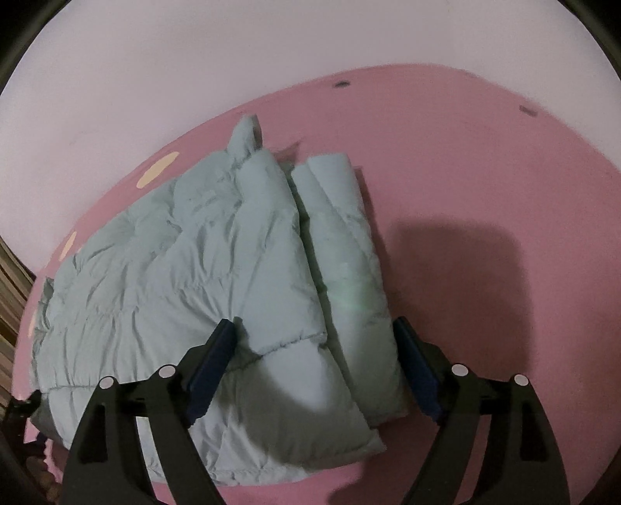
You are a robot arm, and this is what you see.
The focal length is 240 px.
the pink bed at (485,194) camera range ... 15 centimeters.
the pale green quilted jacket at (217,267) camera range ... 14 centimeters.
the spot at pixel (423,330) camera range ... 11 centimeters.
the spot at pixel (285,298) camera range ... 11 centimeters.
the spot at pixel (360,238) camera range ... 12 centimeters.
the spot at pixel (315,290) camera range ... 11 centimeters.
